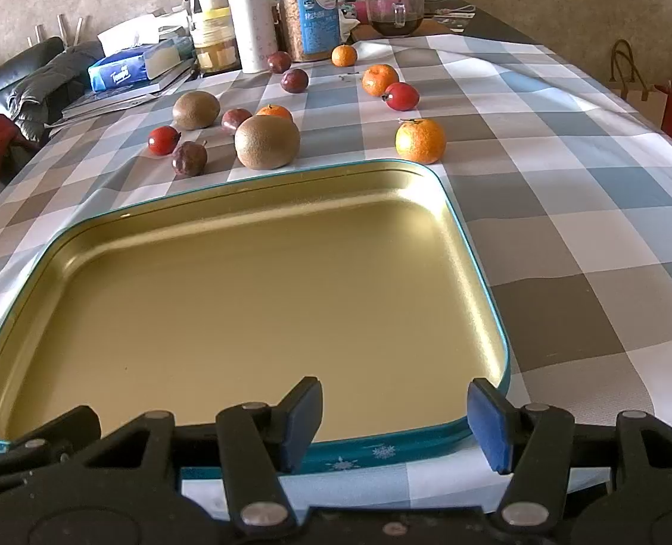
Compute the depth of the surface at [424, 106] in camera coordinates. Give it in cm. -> roughly 46.6 cm
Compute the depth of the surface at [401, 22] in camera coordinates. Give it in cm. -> roughly 61.6 cm
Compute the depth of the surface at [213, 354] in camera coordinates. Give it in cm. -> roughly 24.5 cm
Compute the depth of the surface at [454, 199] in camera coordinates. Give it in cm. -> roughly 32.4 cm
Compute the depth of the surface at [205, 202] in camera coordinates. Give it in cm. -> roughly 32.7 cm
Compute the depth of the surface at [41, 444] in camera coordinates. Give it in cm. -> roughly 10.7 cm
